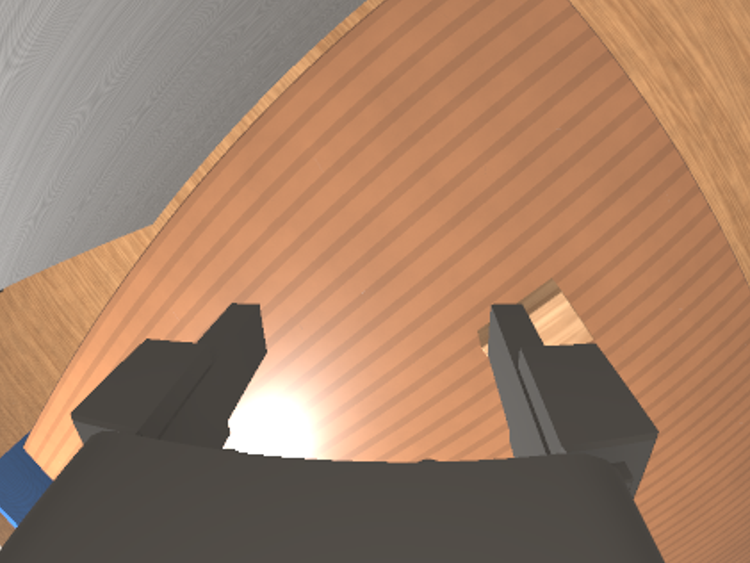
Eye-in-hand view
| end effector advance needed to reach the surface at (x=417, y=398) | 16.5cm |
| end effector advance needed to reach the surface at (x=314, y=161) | 17.4cm |
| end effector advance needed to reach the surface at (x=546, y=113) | 16.9cm |
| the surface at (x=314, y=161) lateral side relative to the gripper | left |
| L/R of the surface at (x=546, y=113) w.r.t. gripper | right |
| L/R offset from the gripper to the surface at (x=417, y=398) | right: 1.5cm |
